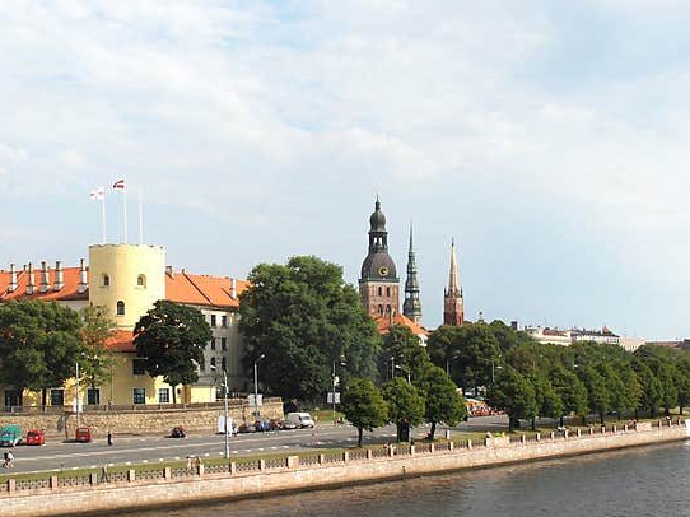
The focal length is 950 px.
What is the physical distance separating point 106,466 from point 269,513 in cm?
1177

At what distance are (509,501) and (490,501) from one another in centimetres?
127

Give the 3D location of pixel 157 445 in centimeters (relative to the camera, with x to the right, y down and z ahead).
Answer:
(-1571, 1562, 7841)

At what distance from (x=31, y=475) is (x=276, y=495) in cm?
1642

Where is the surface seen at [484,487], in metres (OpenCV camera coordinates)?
(10.34, 17.00, 70.24)

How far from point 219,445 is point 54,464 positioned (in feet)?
57.0

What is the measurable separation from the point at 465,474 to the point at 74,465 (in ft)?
107

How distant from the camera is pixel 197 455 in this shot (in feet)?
228

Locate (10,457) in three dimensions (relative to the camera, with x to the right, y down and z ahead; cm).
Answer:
(-2150, 1282, 5992)

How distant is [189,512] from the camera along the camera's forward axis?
2205 inches

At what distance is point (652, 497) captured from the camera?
214 feet

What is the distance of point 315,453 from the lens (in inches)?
2795

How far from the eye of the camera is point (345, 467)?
69217 millimetres

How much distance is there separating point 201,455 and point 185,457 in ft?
5.97

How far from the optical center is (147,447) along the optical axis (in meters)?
75.8

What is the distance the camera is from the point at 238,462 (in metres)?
63.2

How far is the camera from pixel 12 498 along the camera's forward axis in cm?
5056

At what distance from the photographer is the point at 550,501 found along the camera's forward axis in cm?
6309
